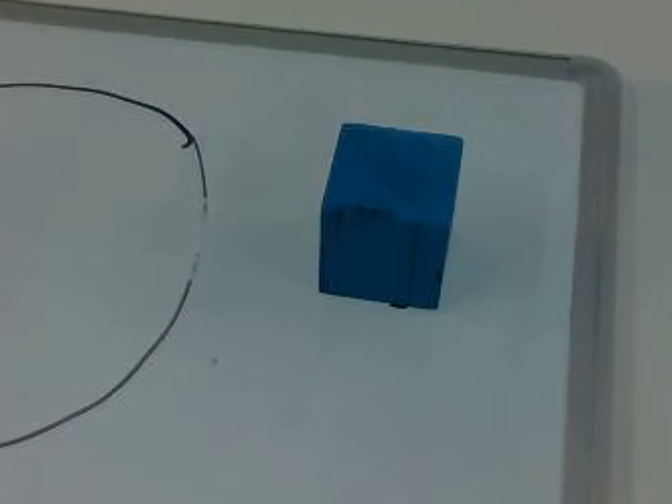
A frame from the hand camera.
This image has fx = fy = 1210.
**Question:** In terms of distance from the camera, by what margin does point 240,10 exceed point 667,339 (cm)?
**Answer:** 14.9cm

**Question:** Depth ordering question: point 515,132 in front of point 242,309 relative to the camera? True or false?
**Answer:** False

**Question:** Can you estimate how far point 667,339 is from point 487,76 (cm)?
**Answer:** 17.1cm

